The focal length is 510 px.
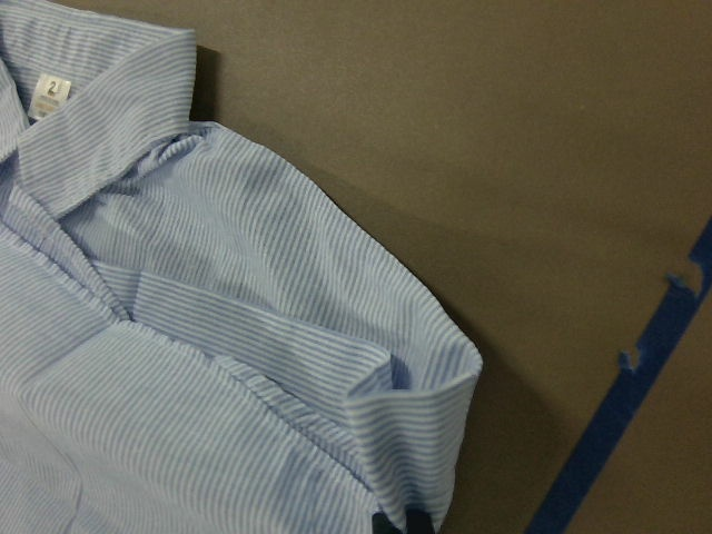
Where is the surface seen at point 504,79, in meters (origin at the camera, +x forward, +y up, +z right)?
(0.189, 0.069, 0.054)

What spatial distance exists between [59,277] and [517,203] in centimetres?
19.9

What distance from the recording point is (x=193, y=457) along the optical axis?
0.17 m

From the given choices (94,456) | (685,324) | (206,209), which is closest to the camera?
(685,324)

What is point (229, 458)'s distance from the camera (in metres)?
0.17

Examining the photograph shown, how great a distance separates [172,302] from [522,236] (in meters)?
0.14

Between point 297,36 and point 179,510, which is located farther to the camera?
point 297,36

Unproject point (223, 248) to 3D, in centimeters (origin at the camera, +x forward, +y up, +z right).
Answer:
(21.8, 0.7, -5.7)

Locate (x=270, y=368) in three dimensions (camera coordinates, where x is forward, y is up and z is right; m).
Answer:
(0.194, -0.039, -0.032)

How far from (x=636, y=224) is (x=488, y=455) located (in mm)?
94

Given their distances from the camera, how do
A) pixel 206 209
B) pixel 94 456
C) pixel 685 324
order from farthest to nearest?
pixel 206 209 > pixel 94 456 > pixel 685 324

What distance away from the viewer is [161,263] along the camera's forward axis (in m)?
0.23

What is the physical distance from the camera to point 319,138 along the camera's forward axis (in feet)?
0.71

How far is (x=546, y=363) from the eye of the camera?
177 millimetres

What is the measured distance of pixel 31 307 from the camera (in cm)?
21.7

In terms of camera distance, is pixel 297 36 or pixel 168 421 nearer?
pixel 168 421

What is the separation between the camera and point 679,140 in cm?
16.8

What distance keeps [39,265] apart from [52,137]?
0.07m

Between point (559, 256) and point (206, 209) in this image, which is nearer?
point (559, 256)

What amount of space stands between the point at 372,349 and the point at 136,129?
150 mm

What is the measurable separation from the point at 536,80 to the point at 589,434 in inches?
4.90

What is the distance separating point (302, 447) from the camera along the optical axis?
0.17m

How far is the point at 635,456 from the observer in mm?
166
